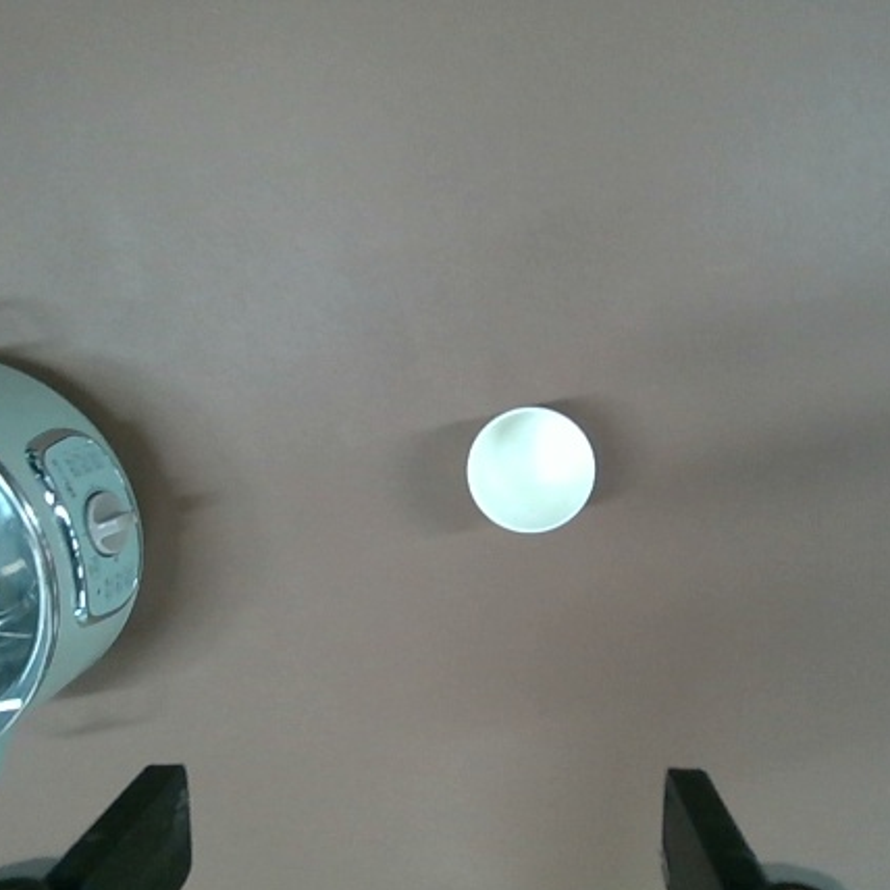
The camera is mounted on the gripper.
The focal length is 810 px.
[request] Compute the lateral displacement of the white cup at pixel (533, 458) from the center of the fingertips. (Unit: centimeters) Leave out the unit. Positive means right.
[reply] 4.7
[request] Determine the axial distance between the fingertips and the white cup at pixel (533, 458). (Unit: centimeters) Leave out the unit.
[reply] 36.8
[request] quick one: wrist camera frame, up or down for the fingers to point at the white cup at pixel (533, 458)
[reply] up
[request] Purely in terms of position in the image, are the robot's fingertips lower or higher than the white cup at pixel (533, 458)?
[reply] lower
